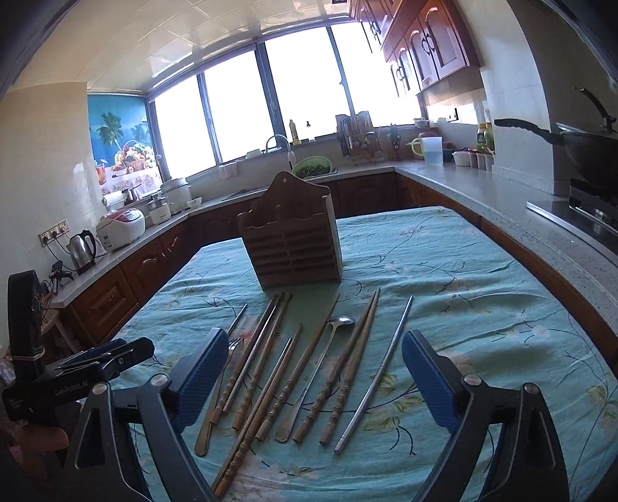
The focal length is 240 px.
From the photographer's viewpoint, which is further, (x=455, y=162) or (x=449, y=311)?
(x=455, y=162)

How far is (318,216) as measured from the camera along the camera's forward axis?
31.8 centimetres

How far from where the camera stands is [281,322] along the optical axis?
304 mm

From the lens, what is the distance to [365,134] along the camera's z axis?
142.9 centimetres

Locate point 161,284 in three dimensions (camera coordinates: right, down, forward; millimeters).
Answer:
(-858, 115, 1141)

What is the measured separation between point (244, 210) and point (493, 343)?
1419 millimetres

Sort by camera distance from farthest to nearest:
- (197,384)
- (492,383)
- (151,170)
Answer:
1. (151,170)
2. (492,383)
3. (197,384)

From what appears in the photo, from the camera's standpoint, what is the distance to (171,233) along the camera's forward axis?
1252 millimetres

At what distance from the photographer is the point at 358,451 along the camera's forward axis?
0.14 m

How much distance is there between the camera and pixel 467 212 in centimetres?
48.3

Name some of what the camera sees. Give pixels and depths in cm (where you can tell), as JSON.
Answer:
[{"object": "metal spoon", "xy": [342, 320], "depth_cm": 27.1}, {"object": "wooden-handled fork", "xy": [216, 390]}, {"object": "green colander", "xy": [312, 166], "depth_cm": 150.0}, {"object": "wooden slatted utensil holder", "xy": [295, 239], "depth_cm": 33.9}, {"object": "teal floral cloth", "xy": [463, 278], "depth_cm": 28.1}, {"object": "kettle", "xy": [83, 251]}]

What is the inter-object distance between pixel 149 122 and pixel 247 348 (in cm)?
258.7

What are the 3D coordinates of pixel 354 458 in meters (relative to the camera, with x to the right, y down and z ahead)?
(0.030, 0.144, 0.130)

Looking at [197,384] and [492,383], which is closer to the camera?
[197,384]

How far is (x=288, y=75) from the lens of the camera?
4.886ft

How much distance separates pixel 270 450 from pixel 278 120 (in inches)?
79.54

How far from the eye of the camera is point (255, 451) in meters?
0.15

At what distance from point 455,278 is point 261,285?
0.983 feet
